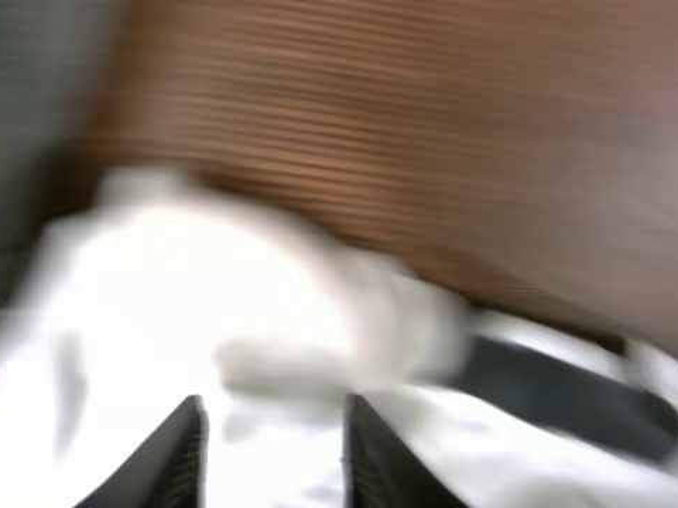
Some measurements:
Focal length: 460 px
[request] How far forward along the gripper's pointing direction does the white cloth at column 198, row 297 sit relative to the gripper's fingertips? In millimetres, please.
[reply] 35 millimetres along the approach axis.
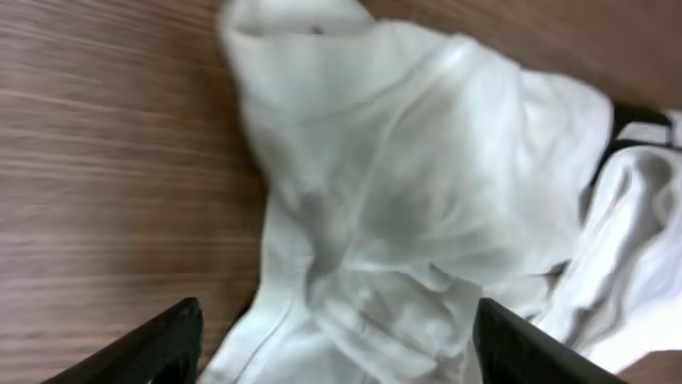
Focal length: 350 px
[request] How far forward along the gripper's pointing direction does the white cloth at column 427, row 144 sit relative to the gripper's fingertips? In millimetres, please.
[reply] 29 millimetres along the approach axis.
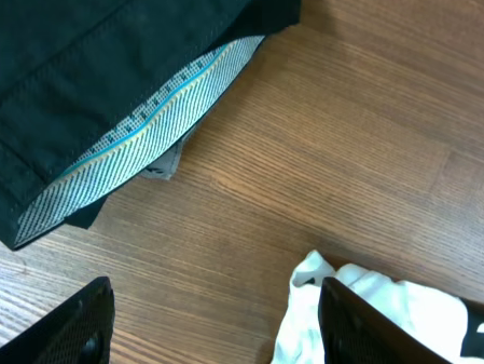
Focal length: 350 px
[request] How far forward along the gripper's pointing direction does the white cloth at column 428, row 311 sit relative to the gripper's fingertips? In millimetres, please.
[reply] 115 millimetres along the approach axis.
